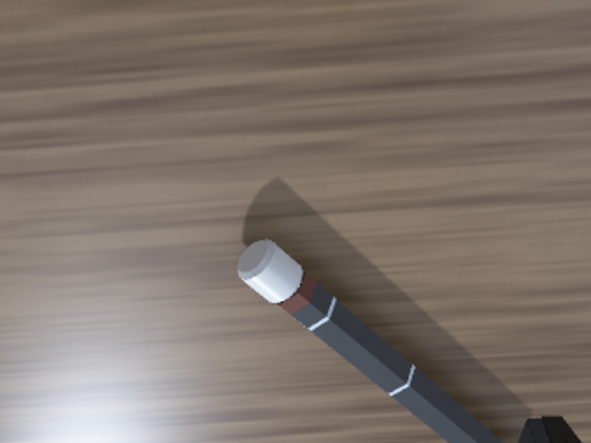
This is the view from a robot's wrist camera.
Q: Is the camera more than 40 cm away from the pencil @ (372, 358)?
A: no
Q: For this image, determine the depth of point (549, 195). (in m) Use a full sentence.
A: Seen from the camera, point (549, 195) lies at a depth of 0.178 m.
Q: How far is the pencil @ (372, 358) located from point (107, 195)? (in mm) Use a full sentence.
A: The vector from the pencil @ (372, 358) to point (107, 195) has a length of 65 mm.
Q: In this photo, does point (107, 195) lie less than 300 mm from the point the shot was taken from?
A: yes
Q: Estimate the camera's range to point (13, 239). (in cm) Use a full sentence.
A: The camera is separated from point (13, 239) by 17.1 cm.
